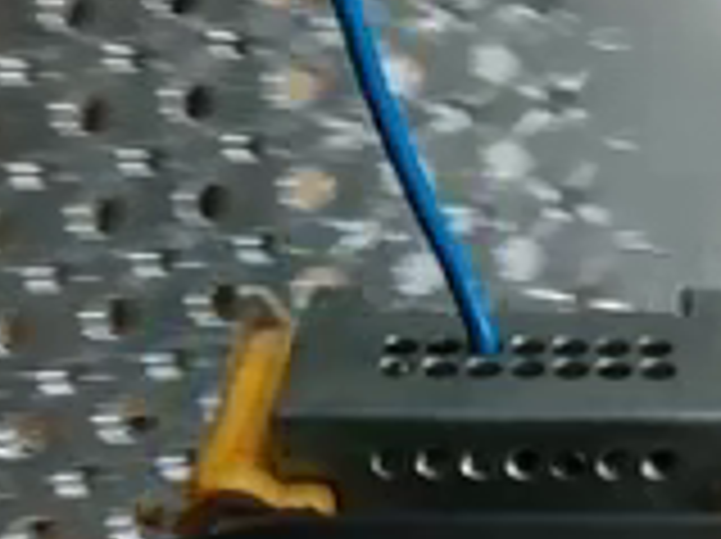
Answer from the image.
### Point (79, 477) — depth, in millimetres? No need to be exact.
273 mm

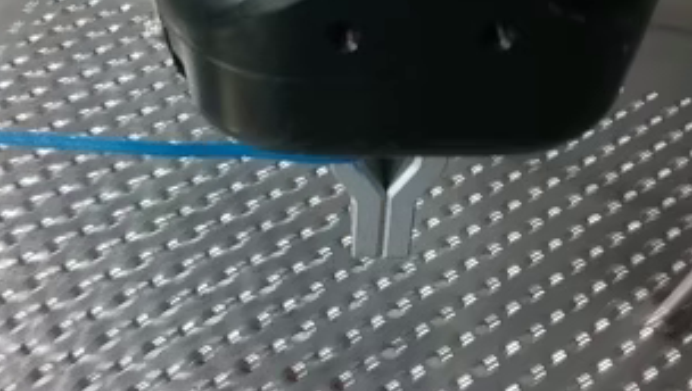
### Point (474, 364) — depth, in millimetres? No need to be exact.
299 mm

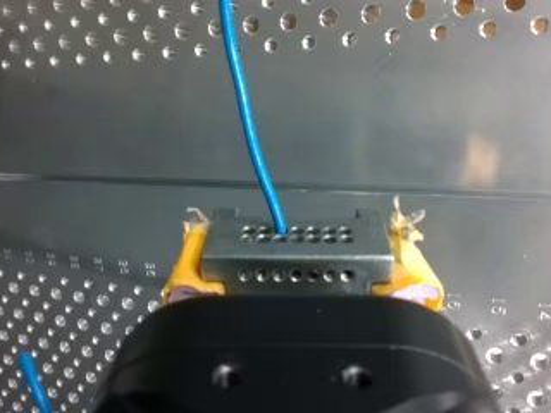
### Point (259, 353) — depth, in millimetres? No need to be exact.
76 mm

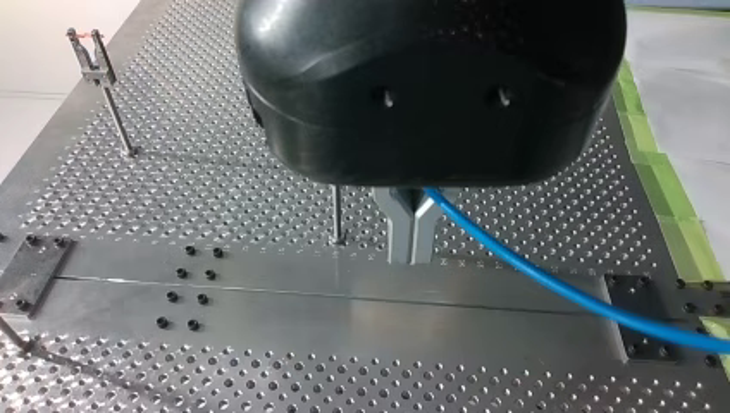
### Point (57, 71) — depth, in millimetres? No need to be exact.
1797 mm

